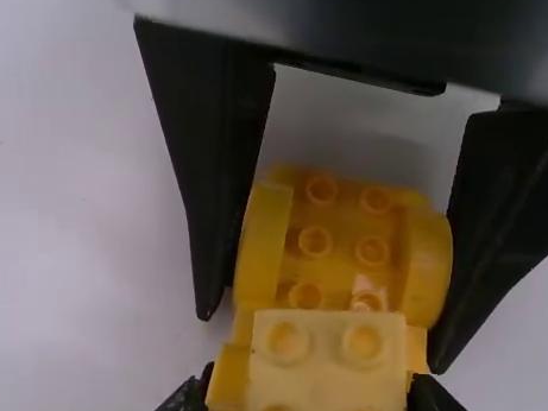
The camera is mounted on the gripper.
point (498, 0) range from camera:
2.2 inches
point (366, 134) or point (473, 360) farther away:
Point (366, 134)
farther-by point (45, 343) vs point (254, 372):
1.7 inches
measured distance point (45, 343) to point (379, 298):
3.8 inches
point (379, 298) camera depth:
4.8 inches
